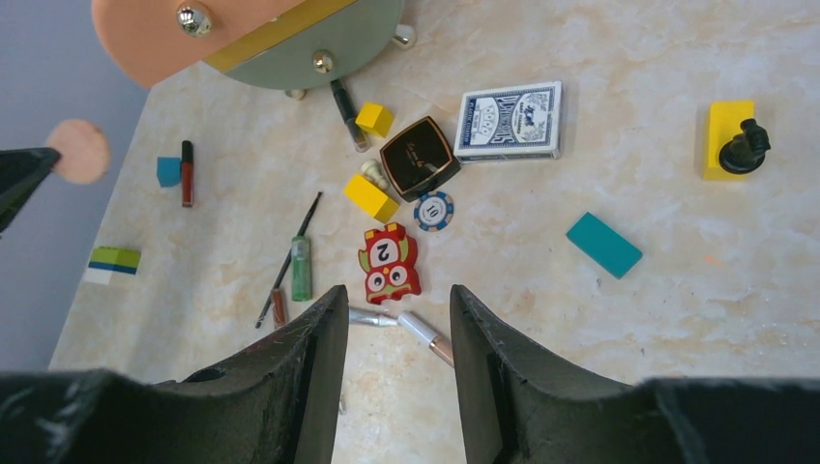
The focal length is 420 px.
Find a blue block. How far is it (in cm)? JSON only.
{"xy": [590, 234], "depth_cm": 31.9}
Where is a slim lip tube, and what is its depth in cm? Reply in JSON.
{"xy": [434, 340], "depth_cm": 35.3}
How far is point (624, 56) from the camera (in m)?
0.355
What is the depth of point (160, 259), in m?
0.569
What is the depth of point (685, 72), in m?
0.330
